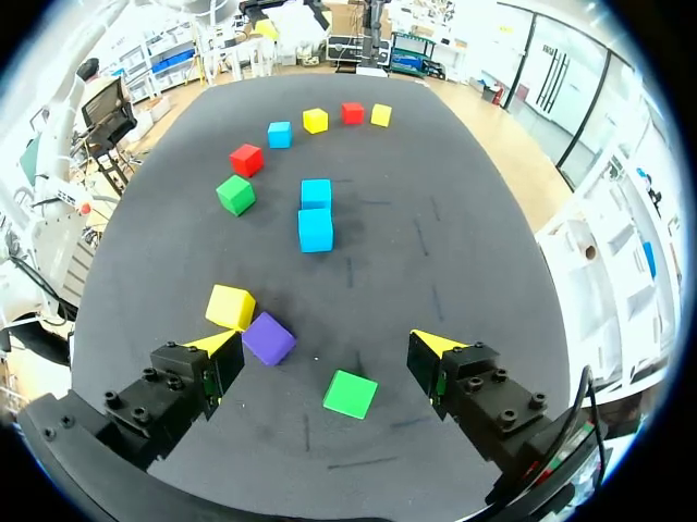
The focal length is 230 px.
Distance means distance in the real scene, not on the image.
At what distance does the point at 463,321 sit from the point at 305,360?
0.153 meters

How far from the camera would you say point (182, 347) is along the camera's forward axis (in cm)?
6.8

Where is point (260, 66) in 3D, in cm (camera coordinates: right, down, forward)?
(-87.0, -222.8, 196.3)

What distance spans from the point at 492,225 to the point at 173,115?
10.739 ft

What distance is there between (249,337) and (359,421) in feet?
0.365

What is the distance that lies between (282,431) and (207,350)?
0.421ft

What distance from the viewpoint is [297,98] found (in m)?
0.411

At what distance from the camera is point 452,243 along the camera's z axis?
239mm

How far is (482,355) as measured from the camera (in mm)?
64

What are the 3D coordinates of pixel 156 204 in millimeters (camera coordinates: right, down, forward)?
(-256, -70, 254)

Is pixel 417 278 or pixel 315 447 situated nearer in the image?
pixel 315 447

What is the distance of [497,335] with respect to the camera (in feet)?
0.606

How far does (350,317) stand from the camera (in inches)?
7.70

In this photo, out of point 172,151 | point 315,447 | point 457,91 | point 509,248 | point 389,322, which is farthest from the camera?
point 457,91

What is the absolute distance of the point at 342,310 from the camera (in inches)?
7.80

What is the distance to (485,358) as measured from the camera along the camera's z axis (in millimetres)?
62

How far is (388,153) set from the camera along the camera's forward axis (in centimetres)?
31.4

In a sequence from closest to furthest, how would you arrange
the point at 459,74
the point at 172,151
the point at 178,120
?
the point at 172,151, the point at 178,120, the point at 459,74

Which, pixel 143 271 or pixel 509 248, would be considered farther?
pixel 509 248

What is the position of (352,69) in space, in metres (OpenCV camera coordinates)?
(0.256, -2.576, 2.439)

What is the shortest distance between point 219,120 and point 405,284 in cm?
45.4

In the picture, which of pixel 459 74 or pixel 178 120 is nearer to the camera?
pixel 178 120

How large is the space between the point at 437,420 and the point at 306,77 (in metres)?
0.735
